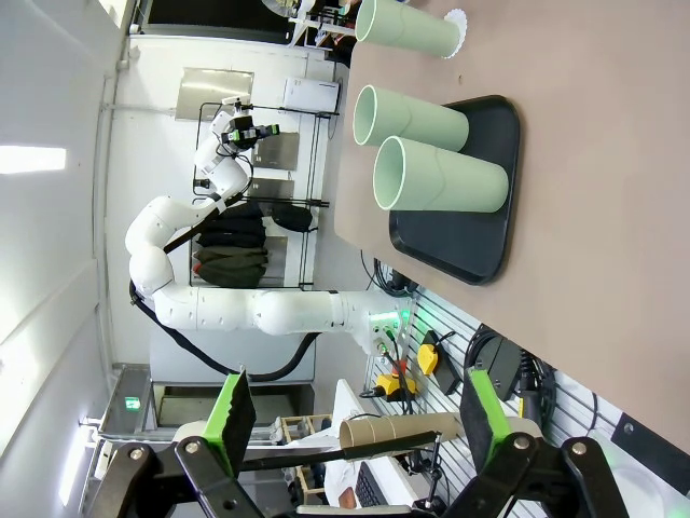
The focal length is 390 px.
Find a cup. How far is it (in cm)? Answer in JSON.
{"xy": [417, 177], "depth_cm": 41.5}
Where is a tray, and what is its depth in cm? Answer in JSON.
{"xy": [460, 243], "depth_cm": 57.5}
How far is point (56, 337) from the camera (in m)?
2.767
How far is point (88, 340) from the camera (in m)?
3.647
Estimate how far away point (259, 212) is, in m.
3.994
